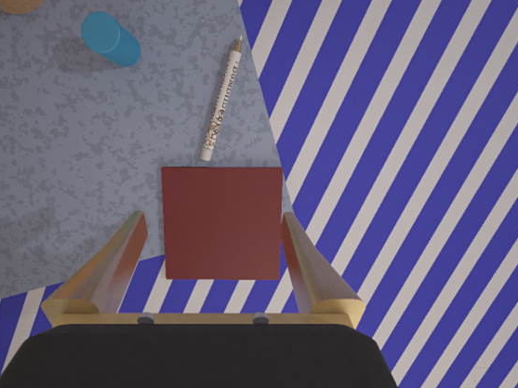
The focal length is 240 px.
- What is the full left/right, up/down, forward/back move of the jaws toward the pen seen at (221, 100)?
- right 0.2 cm, then up 3.7 cm, then forward 10.6 cm
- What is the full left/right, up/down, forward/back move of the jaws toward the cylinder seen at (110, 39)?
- left 7.3 cm, then up 8.2 cm, then forward 9.2 cm
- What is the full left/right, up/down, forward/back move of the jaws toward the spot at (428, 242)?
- right 19.6 cm, then down 8.7 cm, then forward 6.8 cm
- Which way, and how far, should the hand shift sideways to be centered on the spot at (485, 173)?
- right 24.0 cm
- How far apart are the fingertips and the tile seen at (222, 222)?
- 9.8 cm
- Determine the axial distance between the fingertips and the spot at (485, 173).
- 9.0 cm
